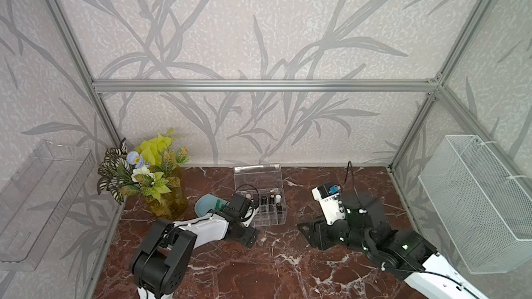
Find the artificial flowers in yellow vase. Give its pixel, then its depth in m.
(151, 170), 0.898 m
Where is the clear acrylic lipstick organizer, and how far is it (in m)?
(265, 180), 1.183 m
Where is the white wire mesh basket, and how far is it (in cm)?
(496, 229), 62.1 cm
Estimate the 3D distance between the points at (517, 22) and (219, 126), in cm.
92.3
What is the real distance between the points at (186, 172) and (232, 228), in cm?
55.0
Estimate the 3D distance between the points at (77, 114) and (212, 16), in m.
0.54
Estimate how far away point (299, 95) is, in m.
1.02
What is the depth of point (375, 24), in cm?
84.2
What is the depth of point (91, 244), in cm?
99.5
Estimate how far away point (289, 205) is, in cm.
110.0
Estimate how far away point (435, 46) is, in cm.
88.3
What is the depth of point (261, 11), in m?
0.81
